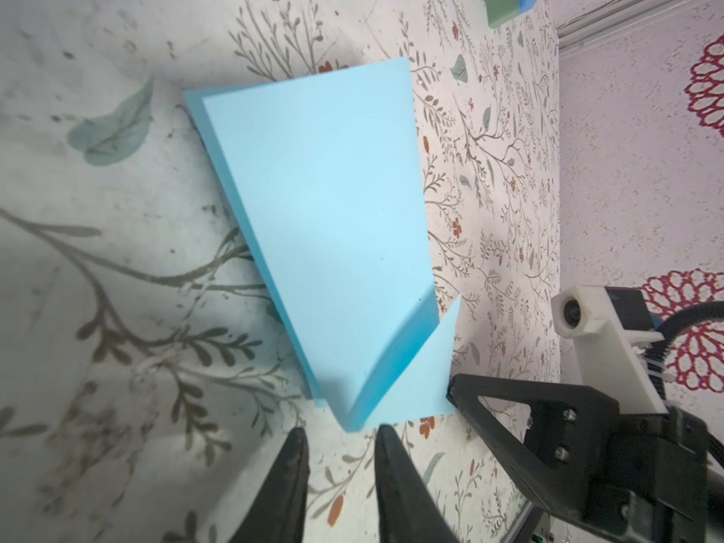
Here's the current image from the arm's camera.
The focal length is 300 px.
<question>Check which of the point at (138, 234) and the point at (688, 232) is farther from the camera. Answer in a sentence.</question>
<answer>Of the pair the point at (138, 234) and the point at (688, 232), the one farther out is the point at (688, 232).</answer>
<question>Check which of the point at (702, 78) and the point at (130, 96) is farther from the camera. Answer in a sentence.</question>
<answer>Of the pair the point at (702, 78) and the point at (130, 96), the one farther out is the point at (702, 78).</answer>
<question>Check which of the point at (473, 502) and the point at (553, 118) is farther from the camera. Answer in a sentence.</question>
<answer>Of the pair the point at (473, 502) and the point at (553, 118), the one farther out is the point at (553, 118).</answer>
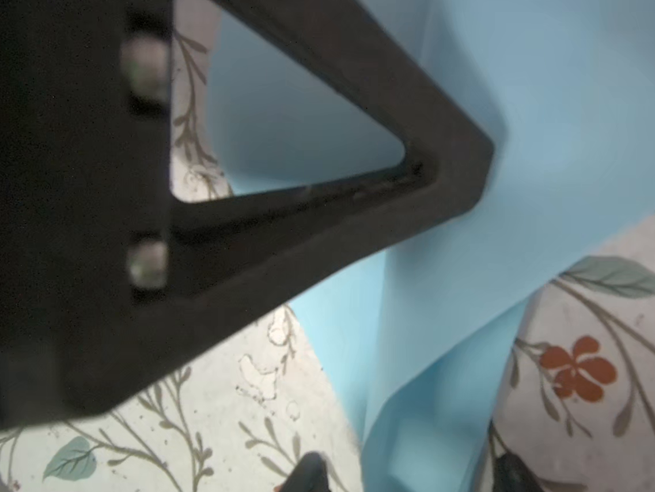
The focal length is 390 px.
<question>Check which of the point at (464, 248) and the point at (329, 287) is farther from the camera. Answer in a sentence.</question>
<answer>Of the pair the point at (464, 248) and the point at (329, 287), the one farther out is the point at (329, 287).</answer>
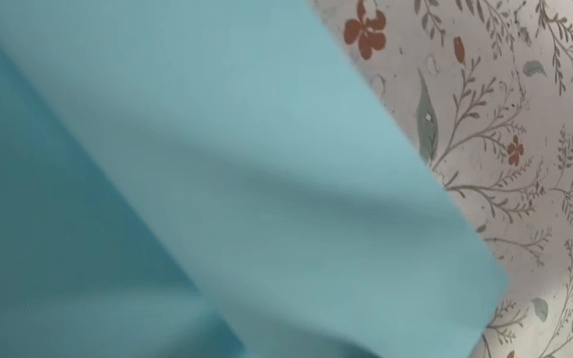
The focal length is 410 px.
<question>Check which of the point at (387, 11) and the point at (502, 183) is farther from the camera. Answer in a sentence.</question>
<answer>Of the pair the point at (387, 11) and the point at (502, 183), the one farther out is the point at (502, 183).</answer>
